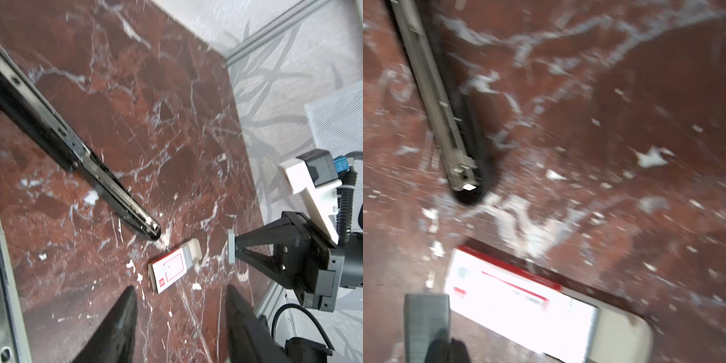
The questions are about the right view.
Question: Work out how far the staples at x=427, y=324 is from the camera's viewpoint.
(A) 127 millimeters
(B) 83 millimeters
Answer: (B) 83 millimeters

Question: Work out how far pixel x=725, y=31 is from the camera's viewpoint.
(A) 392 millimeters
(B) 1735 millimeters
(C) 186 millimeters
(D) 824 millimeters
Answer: (C) 186 millimeters

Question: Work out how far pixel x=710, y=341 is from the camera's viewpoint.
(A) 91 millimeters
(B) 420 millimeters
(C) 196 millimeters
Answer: (C) 196 millimeters

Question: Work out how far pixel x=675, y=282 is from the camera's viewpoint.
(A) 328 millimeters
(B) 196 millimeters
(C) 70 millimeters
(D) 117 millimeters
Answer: (B) 196 millimeters

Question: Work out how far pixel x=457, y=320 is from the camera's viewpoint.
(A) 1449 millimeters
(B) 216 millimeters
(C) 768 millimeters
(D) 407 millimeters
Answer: (B) 216 millimeters

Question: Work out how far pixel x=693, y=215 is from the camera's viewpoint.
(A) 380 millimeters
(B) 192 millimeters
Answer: (B) 192 millimeters

